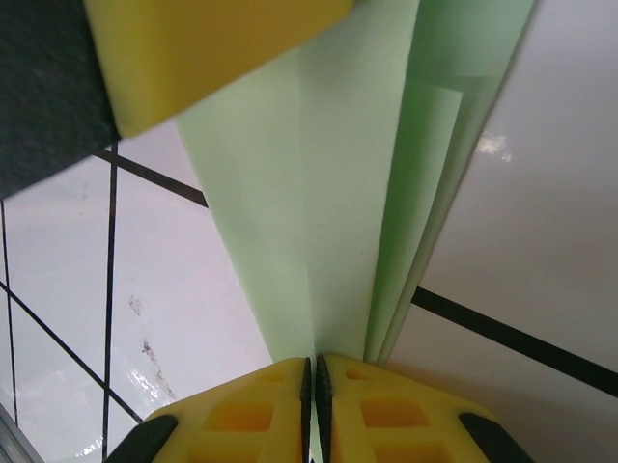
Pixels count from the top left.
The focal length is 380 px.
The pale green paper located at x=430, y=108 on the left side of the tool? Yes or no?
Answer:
No
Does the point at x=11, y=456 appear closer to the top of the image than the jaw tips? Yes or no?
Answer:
No
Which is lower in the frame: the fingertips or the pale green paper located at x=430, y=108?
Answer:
The fingertips
